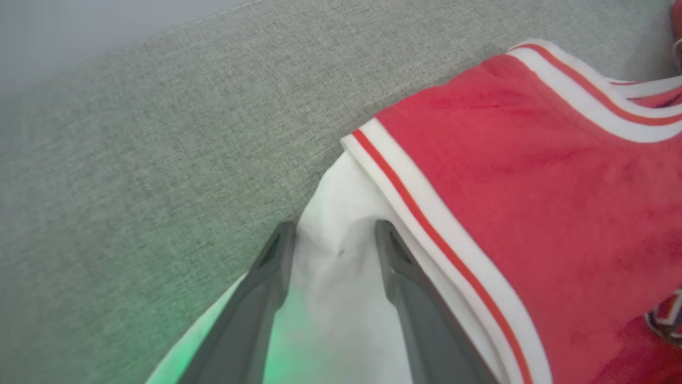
1. Distance between pixel 460,72 and pixel 379,80 please
Measure in inches. Spell it out.
Two inches
2. So how far is pixel 394,120 from pixel 592,313? Measure in inches. Spell it out.
Five inches
3. Would you say pixel 379,80 sits under 9 inches away from the camera?
Yes
4. Is pixel 592,313 more remote from the camera than pixel 597,174?
No
5. Report the point-to-point distance between pixel 597,174 and pixel 382,73. Measure in inches. Spell it out.
Five inches
6. the depth at pixel 510,41? Measure in inches. Spell it out.
Six inches
7. Is pixel 382,73 less than 2 inches away from where the picture was taken?
No
